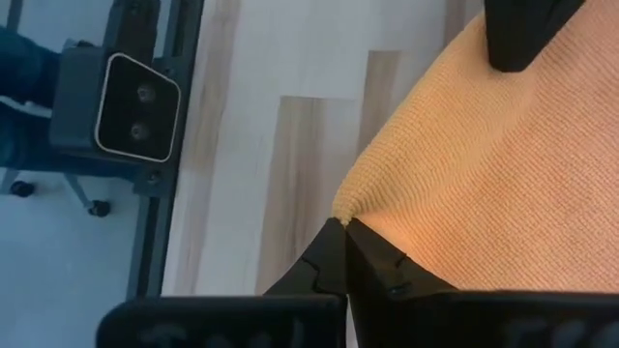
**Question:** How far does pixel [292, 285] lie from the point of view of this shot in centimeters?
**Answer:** ~6.0 cm

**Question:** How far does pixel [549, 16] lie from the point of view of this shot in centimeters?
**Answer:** ~10.5 cm

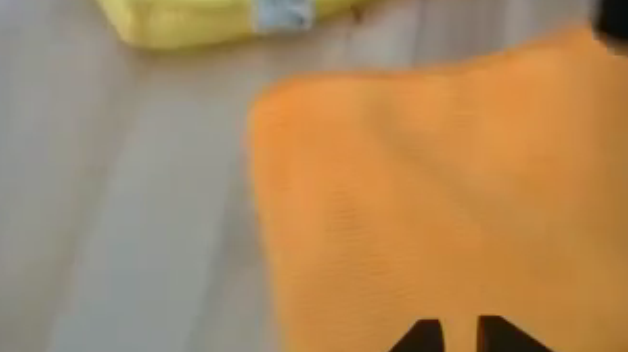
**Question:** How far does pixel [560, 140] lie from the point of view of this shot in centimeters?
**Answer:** ~20.7 cm

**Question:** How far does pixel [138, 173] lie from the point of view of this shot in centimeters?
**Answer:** ~22.2 cm

